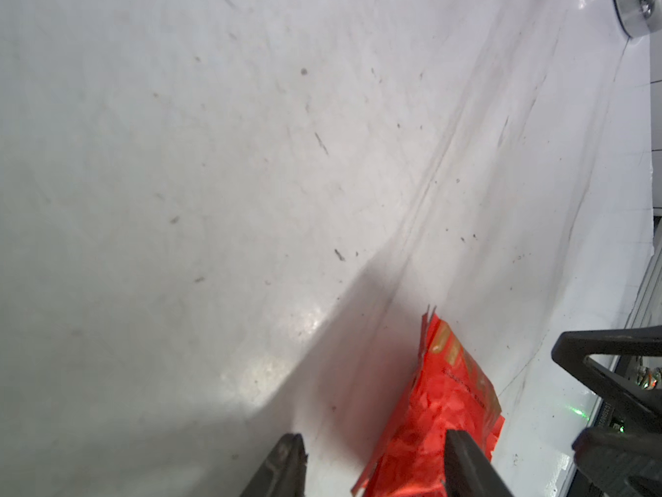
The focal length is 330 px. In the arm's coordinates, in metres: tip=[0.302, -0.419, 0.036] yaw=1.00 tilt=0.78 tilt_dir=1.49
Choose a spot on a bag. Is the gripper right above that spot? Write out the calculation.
Bag: at (448, 398)
Spot straight below the gripper: (334, 420)
Error right in the image ~ 0.028 m
Error up in the image ~ 0.008 m
Image right, in the arm's axes = (cos(yaw), sin(yaw)) = (cos(1.00), sin(1.00)) = (0.540, 0.841)
Image up, in the arm's axes = (-sin(yaw), cos(yaw)) = (-0.841, 0.540)
Move = error right * image right + error up * image up = 0.028 * (0.540, 0.841) + 0.008 * (-0.841, 0.540) = (0.008, 0.028) m
Goal = tip + move = (0.302, -0.419) + (0.008, 0.028) = (0.310, -0.391) m
Distance to move = sqrt(0.008**2 + 0.028**2) = 0.029 m
Lined up (within 0.02 m)? 0.029 >= 0.02, so no
